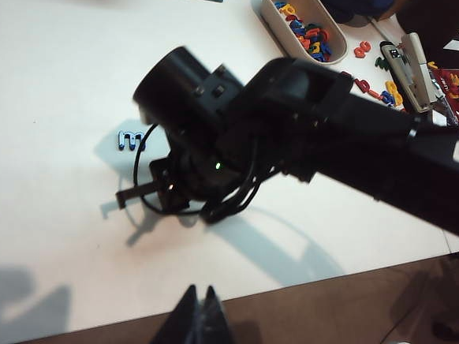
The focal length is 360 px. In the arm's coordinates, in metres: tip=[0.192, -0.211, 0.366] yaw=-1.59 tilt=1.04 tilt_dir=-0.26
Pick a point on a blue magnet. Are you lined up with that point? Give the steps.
Blue magnet: at (131, 140)
Where the gripper would land if lowered vertically: (99, 332)
Gap right in the picture ≈ -0.004 m
Gap up in the picture ≈ 0.224 m
Picture right, in the arm's axes = (cos(yaw), sin(yaw)) = (cos(-1.59), sin(-1.59)) = (-0.019, -1.000)
Picture up, in the arm's axes = (-sin(yaw), cos(yaw)) = (1.000, -0.019)
Move = gap right × picture right + gap up × picture up = -0.004 × (-0.019, -1.000) + 0.224 × (1.000, -0.019) = (0.224, 0.000) m
Goal = tip + move = (0.192, -0.211) + (0.224, 0.000) = (0.416, -0.211) m
Length of the move = √(0.224² + 0.000²) = 0.224 m
Lined up (within 0.02 m)? 0.224 ≥ 0.02, so no
